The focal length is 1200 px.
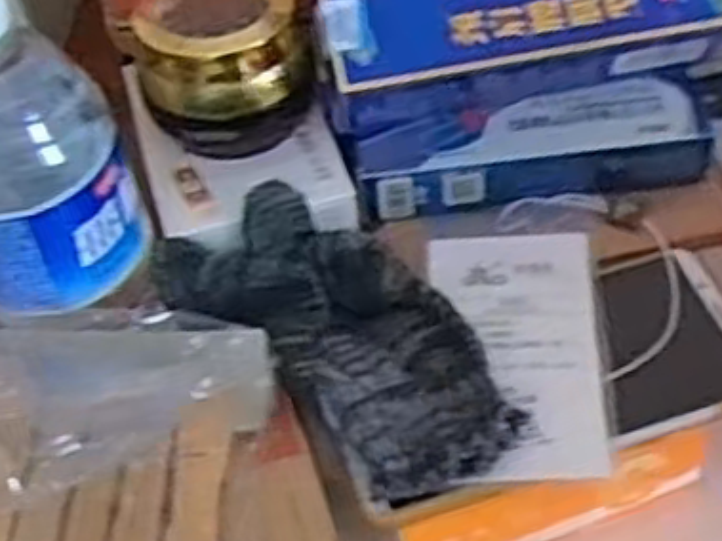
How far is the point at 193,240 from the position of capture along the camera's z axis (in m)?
0.43

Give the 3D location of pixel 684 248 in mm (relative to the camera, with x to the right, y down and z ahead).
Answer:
(125, -8, 456)

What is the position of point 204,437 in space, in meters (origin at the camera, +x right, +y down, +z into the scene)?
(-0.049, 0.052, 0.381)

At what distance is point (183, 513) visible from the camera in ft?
1.20

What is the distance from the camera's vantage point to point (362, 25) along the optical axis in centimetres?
43.8

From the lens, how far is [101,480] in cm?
36.6

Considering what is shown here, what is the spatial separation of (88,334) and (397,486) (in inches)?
4.36

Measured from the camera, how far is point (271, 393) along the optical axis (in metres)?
0.39

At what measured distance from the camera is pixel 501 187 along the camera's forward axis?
18.28 inches

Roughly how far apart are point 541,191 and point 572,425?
0.356ft

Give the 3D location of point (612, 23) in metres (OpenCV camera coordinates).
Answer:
(0.094, -0.092, 0.443)

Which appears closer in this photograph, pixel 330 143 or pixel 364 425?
pixel 364 425

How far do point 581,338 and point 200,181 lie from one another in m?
0.15

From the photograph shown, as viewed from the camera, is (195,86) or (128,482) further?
(195,86)

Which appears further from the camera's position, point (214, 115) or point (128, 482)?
point (214, 115)

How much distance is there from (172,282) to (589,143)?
0.545 feet

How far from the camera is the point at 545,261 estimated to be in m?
0.45

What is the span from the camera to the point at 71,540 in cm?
36.6

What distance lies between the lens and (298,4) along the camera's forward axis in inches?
17.78

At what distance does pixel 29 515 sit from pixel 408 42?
0.21m

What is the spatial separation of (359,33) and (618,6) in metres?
0.10
